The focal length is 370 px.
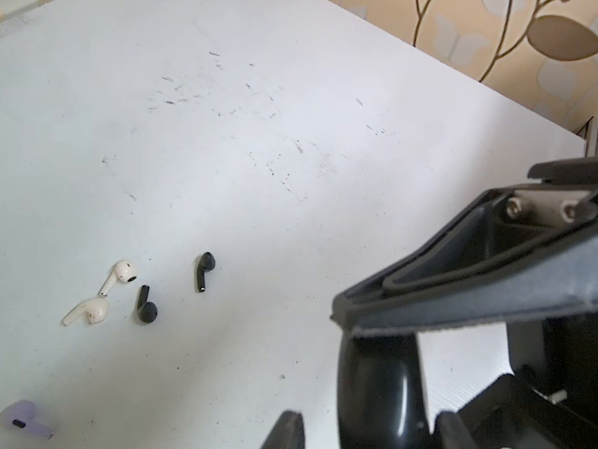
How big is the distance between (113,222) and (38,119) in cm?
14.6

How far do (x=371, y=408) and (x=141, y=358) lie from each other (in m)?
0.28

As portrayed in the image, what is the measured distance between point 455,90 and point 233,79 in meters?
0.32

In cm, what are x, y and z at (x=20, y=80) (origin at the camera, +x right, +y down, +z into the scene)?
(-28.8, -14.3, 45.7)

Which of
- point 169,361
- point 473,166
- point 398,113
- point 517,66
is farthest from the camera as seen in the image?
point 517,66

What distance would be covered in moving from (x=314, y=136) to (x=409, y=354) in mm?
387

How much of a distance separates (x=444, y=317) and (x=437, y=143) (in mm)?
431

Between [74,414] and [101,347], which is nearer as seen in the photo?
[74,414]

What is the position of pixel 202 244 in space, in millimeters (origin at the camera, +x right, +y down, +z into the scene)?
(-85, 18, 366)

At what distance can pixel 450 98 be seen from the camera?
0.51m

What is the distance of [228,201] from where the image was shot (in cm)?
39.2

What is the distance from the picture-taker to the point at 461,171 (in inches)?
17.12

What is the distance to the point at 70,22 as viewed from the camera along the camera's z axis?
1.678 ft

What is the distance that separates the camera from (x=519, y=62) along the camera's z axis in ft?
1.76

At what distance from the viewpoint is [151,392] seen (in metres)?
0.30

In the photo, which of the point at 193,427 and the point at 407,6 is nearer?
the point at 193,427

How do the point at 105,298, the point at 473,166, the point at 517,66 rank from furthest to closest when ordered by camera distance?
1. the point at 517,66
2. the point at 473,166
3. the point at 105,298

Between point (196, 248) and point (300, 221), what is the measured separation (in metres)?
0.10

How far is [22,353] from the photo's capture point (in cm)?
31.5

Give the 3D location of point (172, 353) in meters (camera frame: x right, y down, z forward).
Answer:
(-0.096, 0.096, 0.317)

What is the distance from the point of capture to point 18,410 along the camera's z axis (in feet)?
0.94

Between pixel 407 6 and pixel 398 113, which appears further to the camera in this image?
pixel 407 6

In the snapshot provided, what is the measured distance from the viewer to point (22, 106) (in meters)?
0.44
